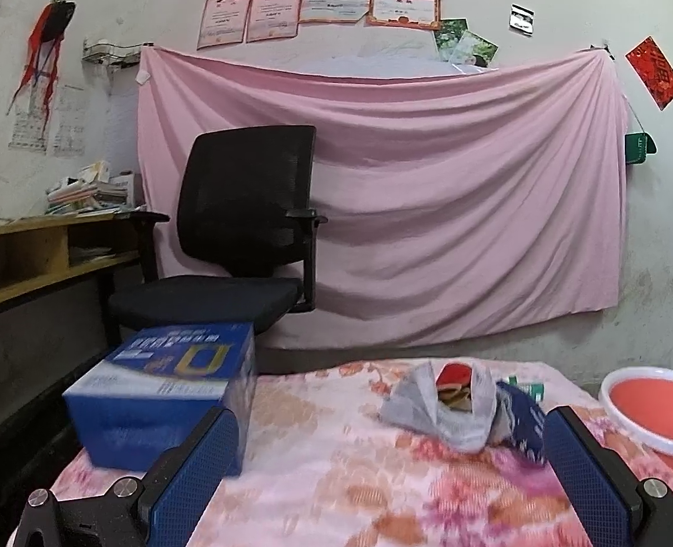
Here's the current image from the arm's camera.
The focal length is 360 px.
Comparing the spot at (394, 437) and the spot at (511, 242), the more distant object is the spot at (511, 242).
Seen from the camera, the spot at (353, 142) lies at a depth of 45 inches.
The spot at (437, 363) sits 20 inches from the camera.
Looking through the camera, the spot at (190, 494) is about 3 inches away.
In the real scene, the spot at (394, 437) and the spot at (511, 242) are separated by 42 inches, point to point.
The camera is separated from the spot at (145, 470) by 9 inches.
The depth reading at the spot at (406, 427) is 12 inches.
